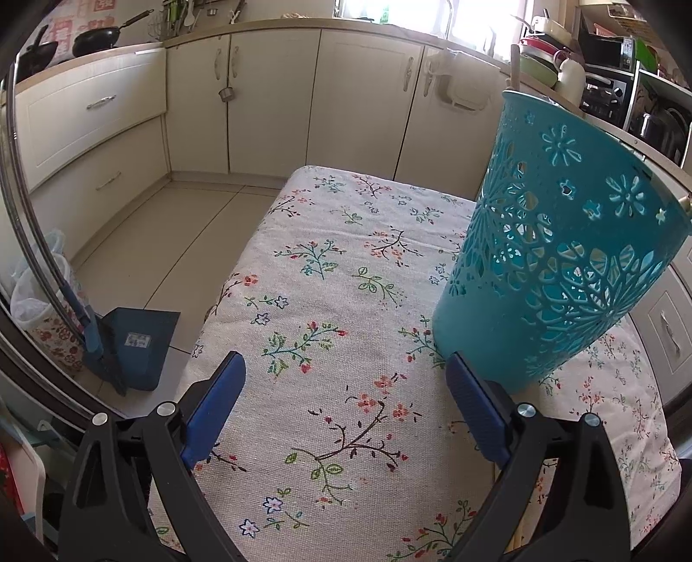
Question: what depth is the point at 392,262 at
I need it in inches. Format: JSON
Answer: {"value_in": 8.7}

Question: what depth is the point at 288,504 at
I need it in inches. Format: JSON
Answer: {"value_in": 3.5}

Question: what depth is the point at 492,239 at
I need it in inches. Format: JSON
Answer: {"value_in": 4.3}

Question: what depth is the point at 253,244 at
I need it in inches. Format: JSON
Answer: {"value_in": 8.3}

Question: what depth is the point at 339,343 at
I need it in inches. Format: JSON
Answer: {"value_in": 6.3}

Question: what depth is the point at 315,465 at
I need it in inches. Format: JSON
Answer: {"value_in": 4.2}

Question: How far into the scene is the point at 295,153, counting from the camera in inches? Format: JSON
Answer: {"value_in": 39.3}

